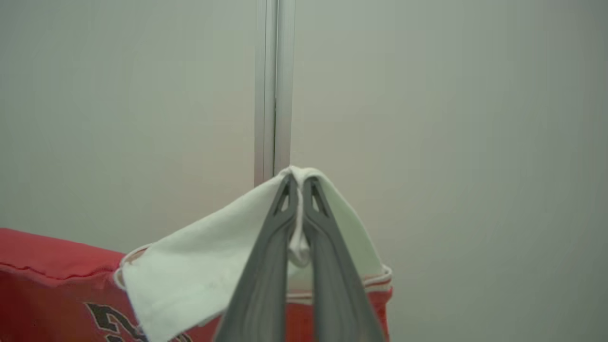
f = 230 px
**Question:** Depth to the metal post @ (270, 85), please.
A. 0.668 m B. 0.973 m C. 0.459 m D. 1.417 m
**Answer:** C. 0.459 m

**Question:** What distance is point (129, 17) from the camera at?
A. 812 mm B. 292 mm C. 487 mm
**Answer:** C. 487 mm

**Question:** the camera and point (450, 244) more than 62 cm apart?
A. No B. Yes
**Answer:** A. No

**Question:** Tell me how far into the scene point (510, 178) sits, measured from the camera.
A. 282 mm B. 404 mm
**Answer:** B. 404 mm

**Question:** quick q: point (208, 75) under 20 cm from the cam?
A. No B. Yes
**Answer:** A. No

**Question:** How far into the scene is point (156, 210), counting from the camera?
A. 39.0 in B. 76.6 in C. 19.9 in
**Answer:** C. 19.9 in

